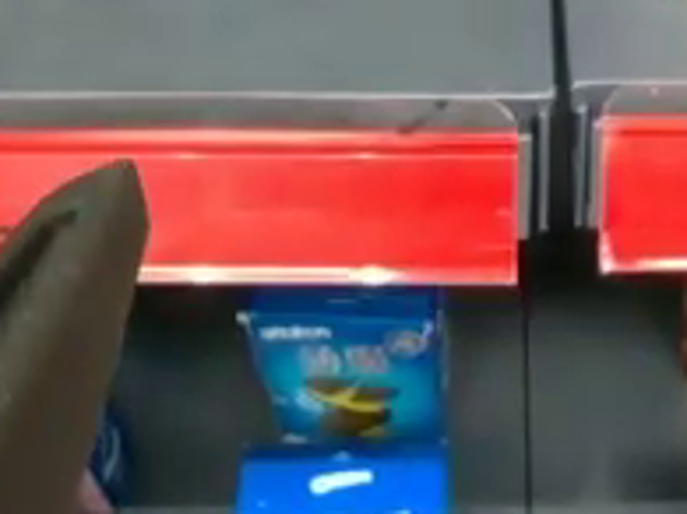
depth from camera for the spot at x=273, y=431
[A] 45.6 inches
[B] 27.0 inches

[B]

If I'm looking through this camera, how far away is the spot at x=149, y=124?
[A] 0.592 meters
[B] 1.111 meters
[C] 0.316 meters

[C]

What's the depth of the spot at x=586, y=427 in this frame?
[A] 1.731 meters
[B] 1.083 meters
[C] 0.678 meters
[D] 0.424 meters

[C]

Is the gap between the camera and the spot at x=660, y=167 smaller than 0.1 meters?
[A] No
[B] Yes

[A]

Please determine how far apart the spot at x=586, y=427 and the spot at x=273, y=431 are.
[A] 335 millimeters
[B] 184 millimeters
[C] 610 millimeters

[B]

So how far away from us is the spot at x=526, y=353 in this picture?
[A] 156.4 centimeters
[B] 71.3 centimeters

[B]

